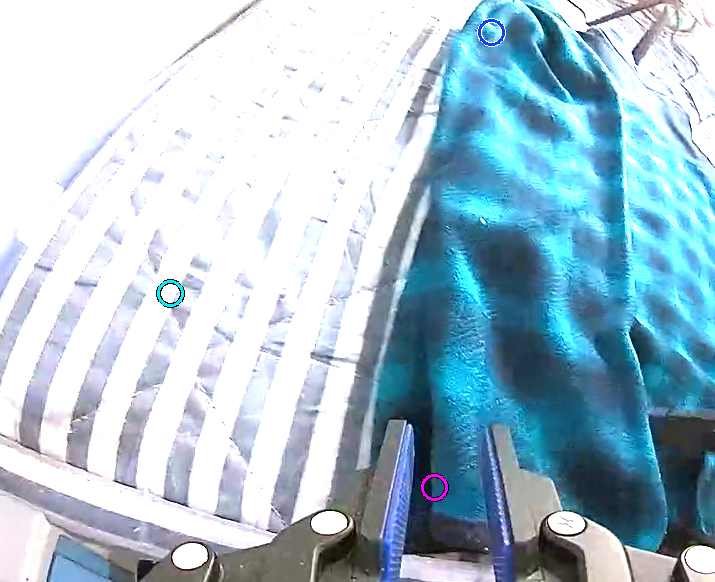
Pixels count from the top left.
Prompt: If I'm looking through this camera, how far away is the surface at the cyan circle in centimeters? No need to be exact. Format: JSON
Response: {"value_cm": 19}

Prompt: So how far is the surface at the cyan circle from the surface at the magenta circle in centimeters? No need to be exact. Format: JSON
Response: {"value_cm": 14}

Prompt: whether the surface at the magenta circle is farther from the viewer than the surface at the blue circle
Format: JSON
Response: {"value": false}

